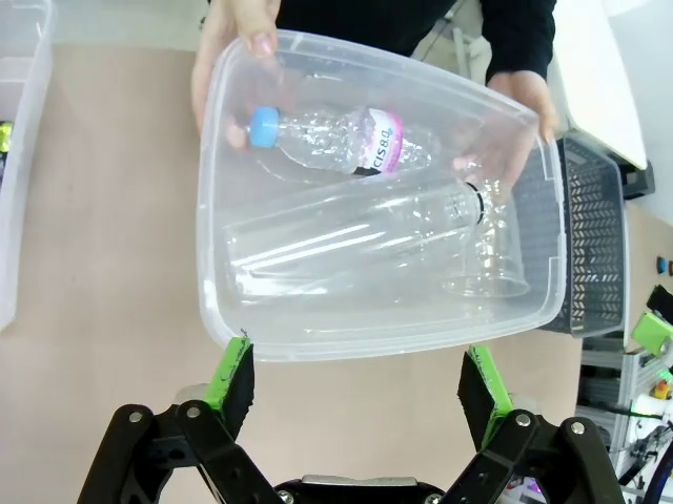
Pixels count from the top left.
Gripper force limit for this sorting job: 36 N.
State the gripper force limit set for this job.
The gripper force limit is 36 N.
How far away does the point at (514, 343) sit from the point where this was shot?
About 57.7cm
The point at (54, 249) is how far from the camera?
About 30.9cm
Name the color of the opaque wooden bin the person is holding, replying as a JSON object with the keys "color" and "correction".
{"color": "clear", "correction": "The bin is see-through plastic, not opaque wood."}
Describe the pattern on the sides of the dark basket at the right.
A grid of small holes
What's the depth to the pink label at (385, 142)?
About 30.0cm
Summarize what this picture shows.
A person holds a clear plastic bin with transparent containers in it over a light brown table, in front of a black gripper with green-tipped fingers.
